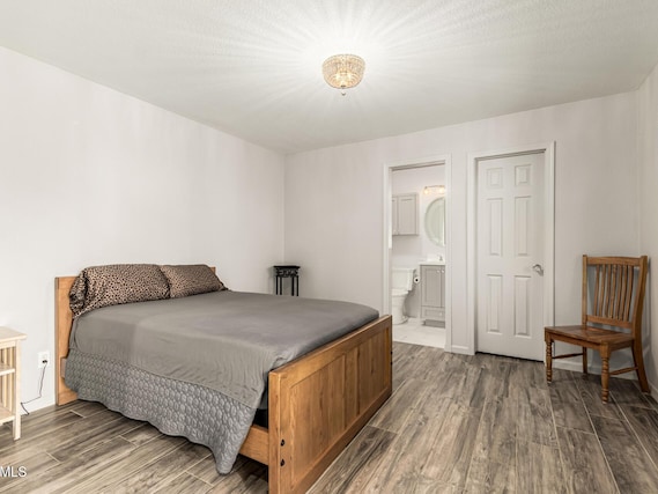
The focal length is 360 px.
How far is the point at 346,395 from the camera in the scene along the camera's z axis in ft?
6.74

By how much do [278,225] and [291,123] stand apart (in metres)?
1.57

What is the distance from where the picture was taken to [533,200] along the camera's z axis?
362 centimetres

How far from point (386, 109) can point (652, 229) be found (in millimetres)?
2298

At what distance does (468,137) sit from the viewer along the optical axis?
3805 mm

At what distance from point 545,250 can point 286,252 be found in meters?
3.05

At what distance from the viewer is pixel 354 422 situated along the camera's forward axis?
212 cm

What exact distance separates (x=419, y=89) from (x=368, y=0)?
47.5 inches

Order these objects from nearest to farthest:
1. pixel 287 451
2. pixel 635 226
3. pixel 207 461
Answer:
pixel 287 451, pixel 207 461, pixel 635 226

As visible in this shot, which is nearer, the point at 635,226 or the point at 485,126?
the point at 635,226

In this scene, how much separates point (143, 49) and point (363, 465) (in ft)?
9.37

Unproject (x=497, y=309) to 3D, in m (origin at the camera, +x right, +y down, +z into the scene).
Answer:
(1.75, 0.65, 3.80)

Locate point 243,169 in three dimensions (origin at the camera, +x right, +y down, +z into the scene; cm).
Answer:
(-105, -94, 430)

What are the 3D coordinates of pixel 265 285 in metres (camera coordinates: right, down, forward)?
(-0.84, 0.50, 4.64)

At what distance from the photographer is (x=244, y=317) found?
2.19 metres

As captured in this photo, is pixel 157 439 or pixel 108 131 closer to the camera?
pixel 157 439

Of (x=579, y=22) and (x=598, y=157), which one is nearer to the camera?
(x=579, y=22)

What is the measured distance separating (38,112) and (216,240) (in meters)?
1.89

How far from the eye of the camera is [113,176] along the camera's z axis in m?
2.92

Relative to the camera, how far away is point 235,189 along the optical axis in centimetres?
418

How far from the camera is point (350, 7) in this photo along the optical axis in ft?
6.42

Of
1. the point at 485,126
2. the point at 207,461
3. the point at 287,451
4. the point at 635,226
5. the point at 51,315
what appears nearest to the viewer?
the point at 287,451

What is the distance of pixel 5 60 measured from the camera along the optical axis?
2285 millimetres
